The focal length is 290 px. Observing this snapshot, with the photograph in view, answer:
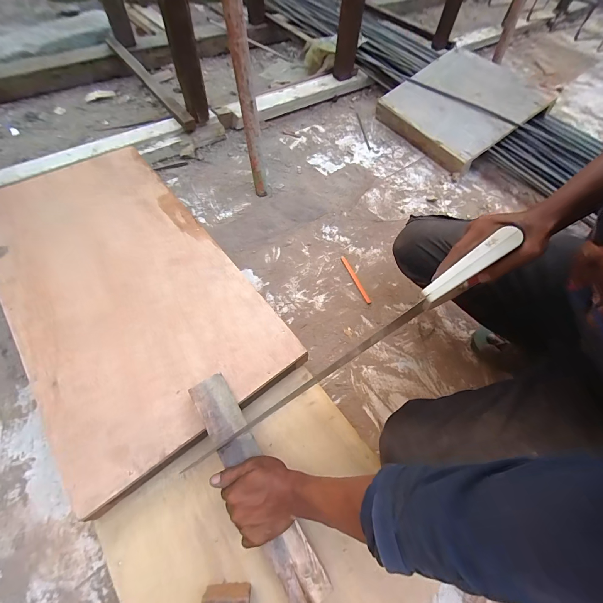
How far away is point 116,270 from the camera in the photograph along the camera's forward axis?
2.016ft

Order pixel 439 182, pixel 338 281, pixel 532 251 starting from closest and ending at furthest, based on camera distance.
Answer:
pixel 532 251 < pixel 338 281 < pixel 439 182

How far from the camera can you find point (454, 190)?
99.0 centimetres

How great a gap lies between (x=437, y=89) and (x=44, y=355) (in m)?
1.436

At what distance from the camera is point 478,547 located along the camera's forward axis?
0.641 feet

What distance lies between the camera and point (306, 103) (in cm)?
121.1

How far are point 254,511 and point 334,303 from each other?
45.9cm

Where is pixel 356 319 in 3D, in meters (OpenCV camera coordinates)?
(0.133, 0.043, 0.705)

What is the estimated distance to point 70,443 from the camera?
44.3 centimetres

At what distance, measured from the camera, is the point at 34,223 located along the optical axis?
66.6cm

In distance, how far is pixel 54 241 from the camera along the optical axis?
65.0cm

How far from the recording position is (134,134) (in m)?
0.981

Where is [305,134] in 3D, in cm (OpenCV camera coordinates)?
(1.4, -64.4, 112.3)

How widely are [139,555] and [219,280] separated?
456 mm

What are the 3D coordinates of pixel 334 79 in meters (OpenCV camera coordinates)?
(0.137, -0.936, 1.230)

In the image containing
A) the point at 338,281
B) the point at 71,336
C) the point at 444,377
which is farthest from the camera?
the point at 338,281

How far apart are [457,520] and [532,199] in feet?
3.682

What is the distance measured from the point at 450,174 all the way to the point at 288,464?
3.418 ft

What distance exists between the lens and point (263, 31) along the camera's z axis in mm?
1555

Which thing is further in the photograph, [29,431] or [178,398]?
[29,431]

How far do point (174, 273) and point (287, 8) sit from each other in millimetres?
1923

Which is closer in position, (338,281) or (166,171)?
(338,281)

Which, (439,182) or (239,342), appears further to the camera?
(439,182)
